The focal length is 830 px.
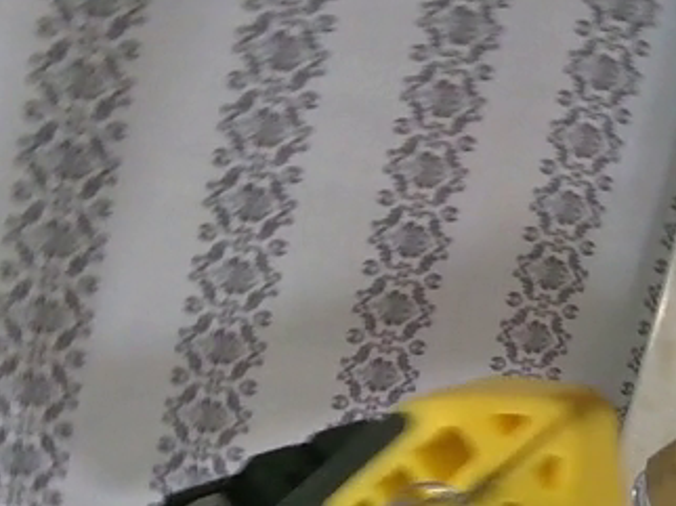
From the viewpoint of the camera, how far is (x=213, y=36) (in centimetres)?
67.1

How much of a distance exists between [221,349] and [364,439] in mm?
536

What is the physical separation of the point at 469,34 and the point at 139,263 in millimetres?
323

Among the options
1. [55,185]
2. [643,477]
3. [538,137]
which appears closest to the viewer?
[643,477]

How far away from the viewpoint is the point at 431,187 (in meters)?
0.707

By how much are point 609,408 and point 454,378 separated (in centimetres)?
57.9

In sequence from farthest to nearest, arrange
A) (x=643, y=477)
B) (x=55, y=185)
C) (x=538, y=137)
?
(x=538, y=137) > (x=55, y=185) > (x=643, y=477)

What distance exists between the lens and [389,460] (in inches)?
6.49

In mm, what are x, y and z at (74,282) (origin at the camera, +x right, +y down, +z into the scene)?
(-200, 25, 676)

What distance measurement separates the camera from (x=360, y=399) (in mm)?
717

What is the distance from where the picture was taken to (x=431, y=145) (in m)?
0.703

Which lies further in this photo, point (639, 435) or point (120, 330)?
point (120, 330)

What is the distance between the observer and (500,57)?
70.3cm

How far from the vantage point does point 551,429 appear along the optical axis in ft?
0.495

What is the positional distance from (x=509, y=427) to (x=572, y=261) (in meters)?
0.601

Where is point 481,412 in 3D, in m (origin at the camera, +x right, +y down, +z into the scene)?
(0.028, 0.031, 0.158)

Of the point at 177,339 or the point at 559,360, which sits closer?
the point at 177,339

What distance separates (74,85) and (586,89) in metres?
0.410

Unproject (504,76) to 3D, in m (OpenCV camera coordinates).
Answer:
(0.141, -0.148, 0.705)

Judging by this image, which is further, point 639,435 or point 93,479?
point 93,479

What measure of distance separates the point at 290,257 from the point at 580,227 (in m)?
0.257

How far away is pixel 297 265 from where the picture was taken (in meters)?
0.698

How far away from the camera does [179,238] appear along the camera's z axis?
683 mm
